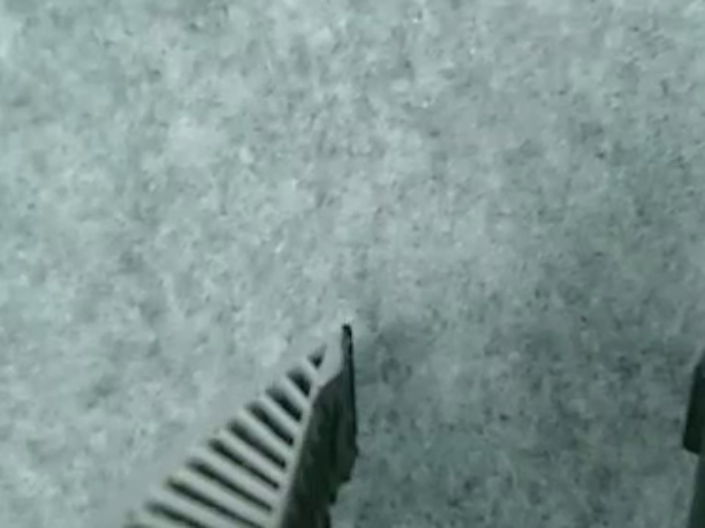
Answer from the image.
Has the spot at pixel (459, 57) got more than 24 centimetres of space between it and the camera? Yes or no?
No

Say how far the spot at pixel (459, 57) is from the spot at pixel (205, 55). Reply in plain English.
The segment joining the spot at pixel (459, 57) and the spot at pixel (205, 55) has a length of 3.9 centimetres.

How far off is the spot at pixel (454, 237) from whoever took this picture? Reply in plain English.
The range from the camera to the spot at pixel (454, 237) is 13.7 centimetres.

How far off is the spot at pixel (125, 301) from whoever took this picture? Reply in plain English.
The depth of the spot at pixel (125, 301) is 13.0 centimetres.

Tell me if the spot at pixel (360, 444) is nearer to the camera than 10 centimetres. Yes or no?
No

What is the Euclidean distance between the spot at pixel (232, 6) and the spot at pixel (360, 444)? Reply in plain English.
Taking depth into account, the spot at pixel (232, 6) and the spot at pixel (360, 444) are 7.1 centimetres apart.

What is the Euclidean distance between the spot at pixel (125, 301) and the spot at pixel (628, 329)? Reply in plain English.
The segment joining the spot at pixel (125, 301) and the spot at pixel (628, 329) has a length of 8.2 centimetres.

